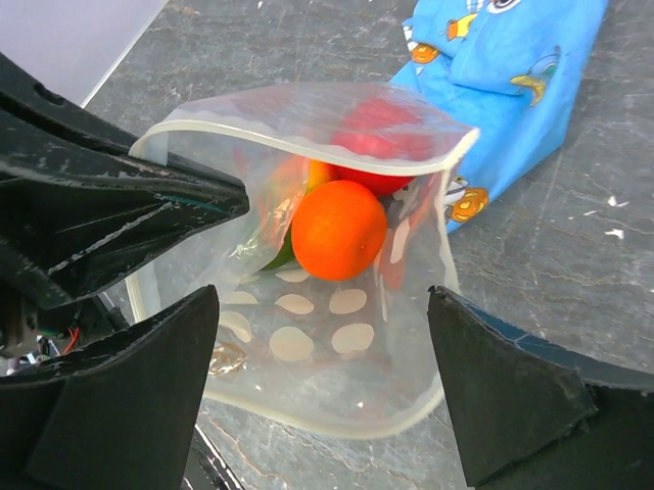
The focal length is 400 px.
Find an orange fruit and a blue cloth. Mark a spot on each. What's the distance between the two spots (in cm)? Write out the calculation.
Orange fruit: pixel (339, 219), depth: about 27.3 cm
Blue cloth: pixel (498, 63), depth: about 31.6 cm
Offset in the image plane: about 18.1 cm
Depth offset = 31.6 - 27.3 = 4.3 cm
Distance = sqrt(offset in the image plane^2 + depth offset^2) = sqrt(18.1^2 + 4.3^2) = 18.6 cm
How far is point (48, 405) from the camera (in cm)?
5.8
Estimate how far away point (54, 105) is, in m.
0.12
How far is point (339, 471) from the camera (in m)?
0.31
